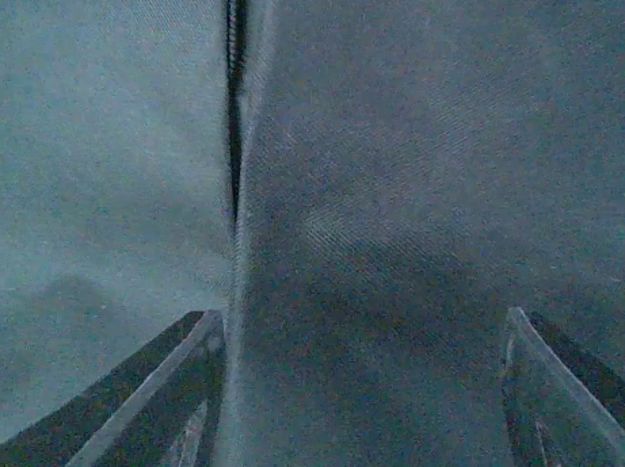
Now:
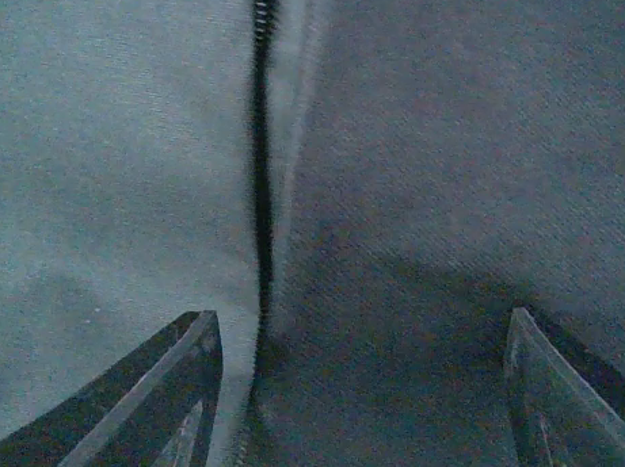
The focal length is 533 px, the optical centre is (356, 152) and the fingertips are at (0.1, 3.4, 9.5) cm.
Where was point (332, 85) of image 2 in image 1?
[278, 97]
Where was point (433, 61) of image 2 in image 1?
[360, 77]
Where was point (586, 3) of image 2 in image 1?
[482, 28]
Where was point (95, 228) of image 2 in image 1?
[102, 235]
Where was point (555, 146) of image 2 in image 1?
[463, 141]
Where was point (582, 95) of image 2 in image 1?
[483, 99]
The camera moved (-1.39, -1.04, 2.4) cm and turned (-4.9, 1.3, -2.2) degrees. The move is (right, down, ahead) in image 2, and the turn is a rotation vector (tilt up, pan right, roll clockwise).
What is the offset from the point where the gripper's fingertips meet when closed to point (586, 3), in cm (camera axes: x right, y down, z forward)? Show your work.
In image 1: (482, 28)
Lens distortion: small
Corrected for the turn = (482, 28) rotated by (4.9, -1.3, 2.2) degrees = (478, -15)
Shift in x = 478 - 586 = -108 px
Pixels from centre = 478 - 356 = 122 px
Depth = (focal length * move right - pixels from centre * move ahead) / shift = (533 * (-1.39) - 122 * 2.4) / (-108) = (-740.87 - 292.8) / (-108) = -1033.67 / (-108) = 9.6 cm
Right of the camera = (x - centre x) * depth / focal length = (586 - 356) * 9.6 / 533 = 4.1 cm
Down from the camera = (y - centre y) * depth / focal length = (3 - 152) * 9.6 / 533 = -2.7 cm
From the fingertips = (right, down, depth) - fingertips = (4.1, -2.7, 9.6) - (0.1, 3.4, 9.5) = (4.0, -6.1, 0.1) cm
Would closing now pinch that exact spot? no
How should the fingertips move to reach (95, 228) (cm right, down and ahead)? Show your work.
In image 1: (102, 235)
Lens distortion: small
Corrected for the turn = (102, 235) rotated by (4.9, -1.3, 2.2) degrees = (87, 179)
Shift in y = 179 - 228 = -49 px
Pixels from centre = 179 - 152 = 27 px
Depth = (focal length * move down - pixels from centre * move ahead) / shift = (533 * (-1.04) - 27 * 2.4) / (-49) = (-554.32 - 64.8) / (-49) = -619.12 / (-49) = 12.6 cm
Right of the camera = (x - centre x) * depth / focal length = (95 - 356) * 12.6 / 533 = -6.2 cm
Down from the camera = (y - centre y) * depth / focal length = (228 - 152) * 12.6 / 533 = 1.8 cm
From the fingertips = (right, down, depth) - fingertips = (-6.2, 1.8, 12.6) - (0.1, 3.4, 9.5) = (-6.3, -1.6, 3.1) cm
Would closing now pinch that exact spot? no
